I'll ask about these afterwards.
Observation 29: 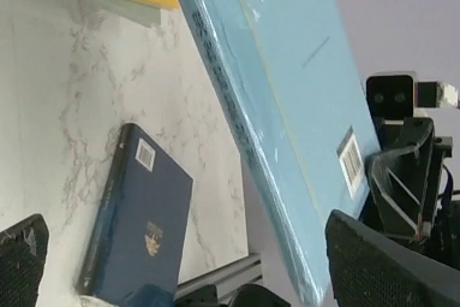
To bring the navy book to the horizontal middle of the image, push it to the right.
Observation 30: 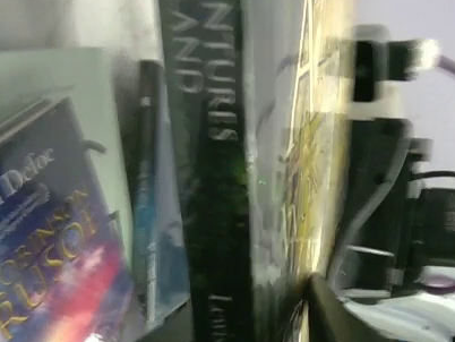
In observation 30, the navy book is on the left.
